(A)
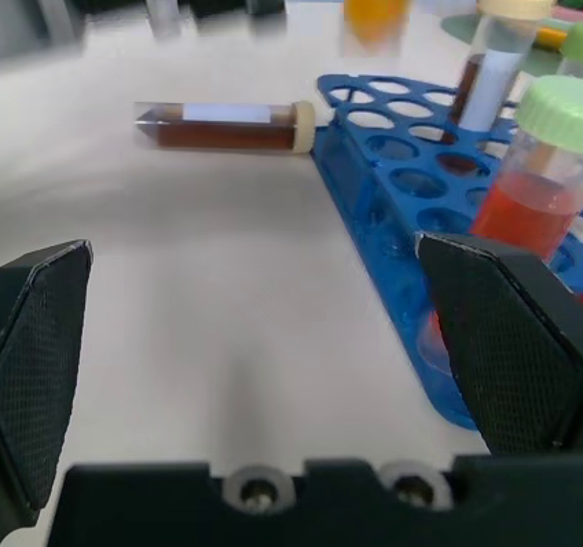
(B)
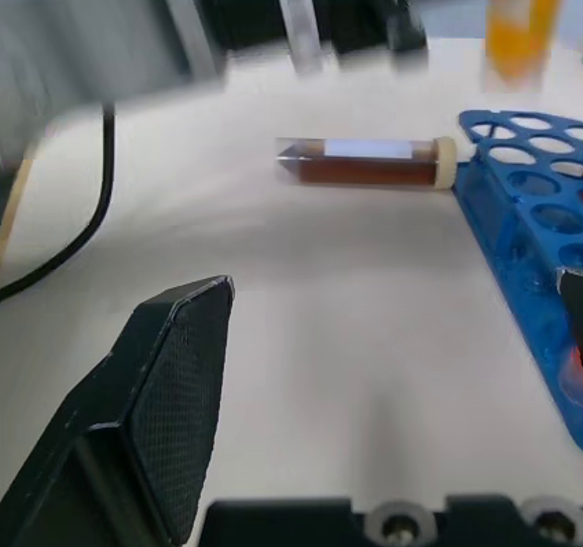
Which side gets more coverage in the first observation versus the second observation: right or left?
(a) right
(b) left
a
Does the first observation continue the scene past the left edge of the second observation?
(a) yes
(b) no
b
